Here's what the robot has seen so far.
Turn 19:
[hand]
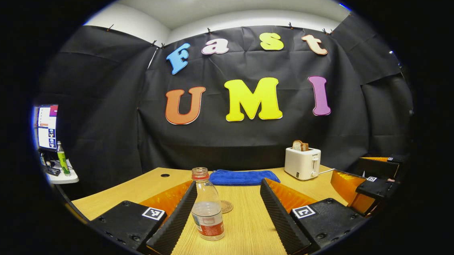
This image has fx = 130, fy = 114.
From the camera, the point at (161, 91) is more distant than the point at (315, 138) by 7.4 inches.
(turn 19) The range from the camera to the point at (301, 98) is 26.2 inches.
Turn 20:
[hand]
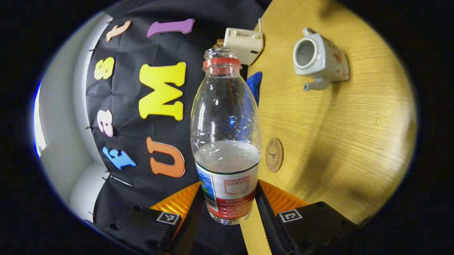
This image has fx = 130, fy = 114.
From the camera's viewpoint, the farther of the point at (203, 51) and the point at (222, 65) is the point at (203, 51).
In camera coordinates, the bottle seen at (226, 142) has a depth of 3.5 inches.
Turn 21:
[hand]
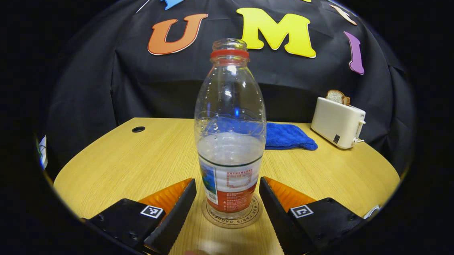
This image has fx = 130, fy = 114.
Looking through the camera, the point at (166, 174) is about 7.8 inches away.
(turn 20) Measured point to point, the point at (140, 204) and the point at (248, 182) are 43.5 inches apart.
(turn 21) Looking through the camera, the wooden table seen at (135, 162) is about 8.4 inches away.
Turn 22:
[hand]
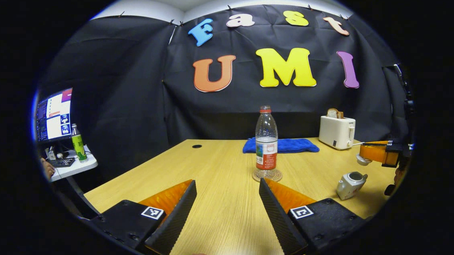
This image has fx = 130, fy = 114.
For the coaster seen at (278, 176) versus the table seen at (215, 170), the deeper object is the table.
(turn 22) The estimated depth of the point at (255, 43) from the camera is 24.8 inches.
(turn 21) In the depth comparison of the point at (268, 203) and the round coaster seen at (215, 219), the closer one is the point at (268, 203).
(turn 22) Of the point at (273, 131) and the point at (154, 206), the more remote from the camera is the point at (273, 131).
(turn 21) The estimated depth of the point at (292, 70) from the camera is 15.5 inches.
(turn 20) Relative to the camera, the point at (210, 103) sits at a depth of 3.5 inches.
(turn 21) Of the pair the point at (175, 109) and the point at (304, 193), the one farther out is the point at (175, 109).
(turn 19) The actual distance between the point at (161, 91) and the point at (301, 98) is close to 38.6 inches.
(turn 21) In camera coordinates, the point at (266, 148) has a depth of 11.9 inches.
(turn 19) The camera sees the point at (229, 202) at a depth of 14.4 inches.
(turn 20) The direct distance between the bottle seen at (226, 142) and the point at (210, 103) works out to 1.3 inches.
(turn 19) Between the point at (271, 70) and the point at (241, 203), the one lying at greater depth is the point at (271, 70).
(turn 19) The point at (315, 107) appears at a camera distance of 25.7 inches.
